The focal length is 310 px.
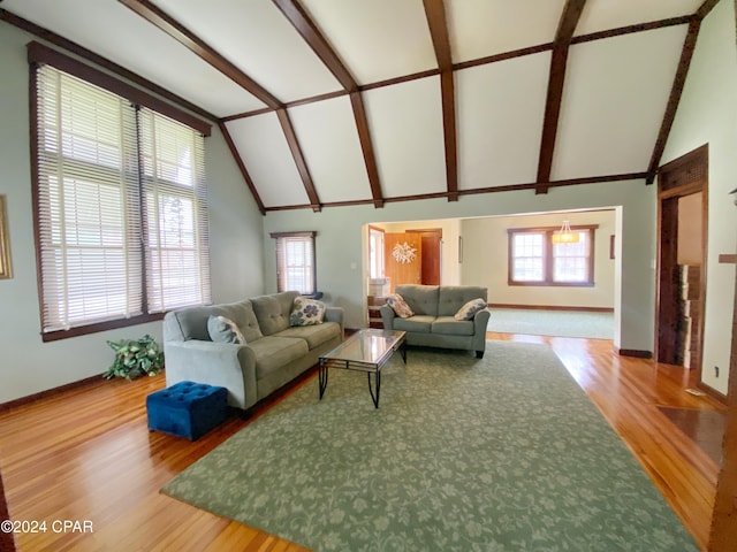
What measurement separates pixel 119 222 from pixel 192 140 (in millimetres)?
1751

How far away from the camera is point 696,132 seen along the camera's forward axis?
133 inches

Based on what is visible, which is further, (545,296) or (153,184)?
(545,296)

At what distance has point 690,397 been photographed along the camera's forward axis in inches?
121

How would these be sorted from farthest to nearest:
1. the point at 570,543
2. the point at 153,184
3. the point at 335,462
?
the point at 153,184 > the point at 335,462 > the point at 570,543

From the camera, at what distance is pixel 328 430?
8.18 ft

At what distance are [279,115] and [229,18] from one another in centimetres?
171

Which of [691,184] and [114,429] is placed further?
[691,184]

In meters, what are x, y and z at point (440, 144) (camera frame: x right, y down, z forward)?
(1.07, -1.96, 4.55)

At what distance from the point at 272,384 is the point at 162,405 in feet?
2.94

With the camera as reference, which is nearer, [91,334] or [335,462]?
[335,462]

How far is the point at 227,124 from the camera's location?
202 inches

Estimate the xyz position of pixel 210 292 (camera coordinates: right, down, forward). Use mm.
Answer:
(-2650, 279, 5117)

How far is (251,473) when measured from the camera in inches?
79.5

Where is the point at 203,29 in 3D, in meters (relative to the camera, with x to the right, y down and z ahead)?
(-1.69, -2.52, 3.12)

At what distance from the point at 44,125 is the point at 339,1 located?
126 inches

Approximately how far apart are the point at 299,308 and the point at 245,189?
3.05 m

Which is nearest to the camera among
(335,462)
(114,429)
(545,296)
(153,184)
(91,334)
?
(335,462)

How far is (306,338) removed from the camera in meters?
3.63

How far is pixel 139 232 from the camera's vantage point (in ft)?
13.0

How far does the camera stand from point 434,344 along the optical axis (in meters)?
4.37

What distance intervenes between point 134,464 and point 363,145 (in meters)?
4.50

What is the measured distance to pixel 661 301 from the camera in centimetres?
411
